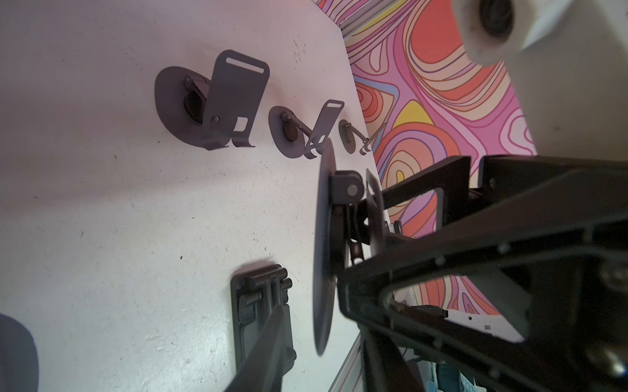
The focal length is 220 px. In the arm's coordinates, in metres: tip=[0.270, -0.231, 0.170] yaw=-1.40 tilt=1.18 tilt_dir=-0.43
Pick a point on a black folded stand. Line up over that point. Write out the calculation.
Black folded stand: pixel (261, 312)
Where the gripper would land: (315, 316)
Error right in the picture ≈ 0.093 m (measured in the arm's xy plane; from this camera angle, the point appears left of the landing spot)
Error up in the picture ≈ -0.010 m
Picture right, in the arm's axes = (cos(yaw), sin(yaw)) = (cos(-1.40), sin(-1.40)) = (0.170, -0.985)
Picture up, in the arm's axes = (-sin(yaw), cos(yaw)) = (0.985, 0.170)
Move = error right * picture right + error up * picture up = 0.093 * (0.170, -0.985) + (-0.010) * (0.985, 0.170) = (0.006, -0.093) m
Target = tip + move = (0.270, -0.231) + (0.006, -0.093) = (0.276, -0.324) m
Length of the move = sqrt(0.006^2 + (-0.093)^2) = 0.093 m
Already lined up (within 0.02 m)? 0.093 >= 0.02, so no
